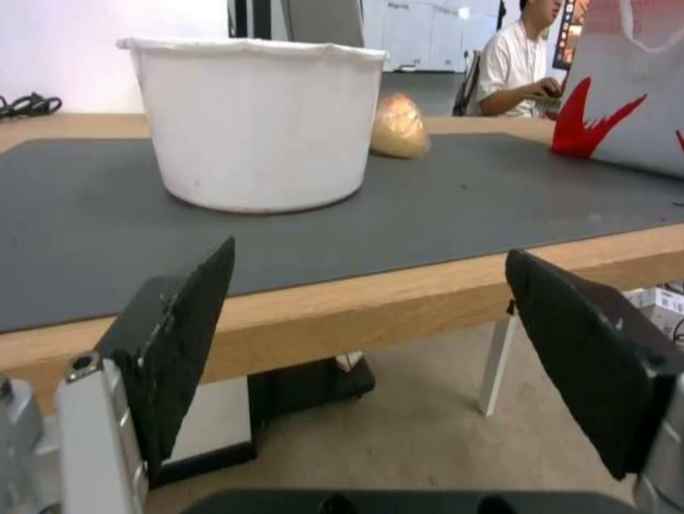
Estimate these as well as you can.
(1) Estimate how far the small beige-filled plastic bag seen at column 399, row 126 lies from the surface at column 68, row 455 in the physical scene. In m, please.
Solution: approx 0.440 meters
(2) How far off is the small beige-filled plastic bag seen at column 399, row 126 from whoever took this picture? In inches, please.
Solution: It's roughly 18.0 inches from the lens.
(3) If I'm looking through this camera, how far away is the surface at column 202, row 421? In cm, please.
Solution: 100.2 centimeters.
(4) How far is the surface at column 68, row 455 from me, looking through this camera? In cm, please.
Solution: It's 6.2 centimeters away.
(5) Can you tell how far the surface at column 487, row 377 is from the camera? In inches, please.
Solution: Approximately 49.8 inches.
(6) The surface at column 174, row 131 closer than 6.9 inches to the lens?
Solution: No.
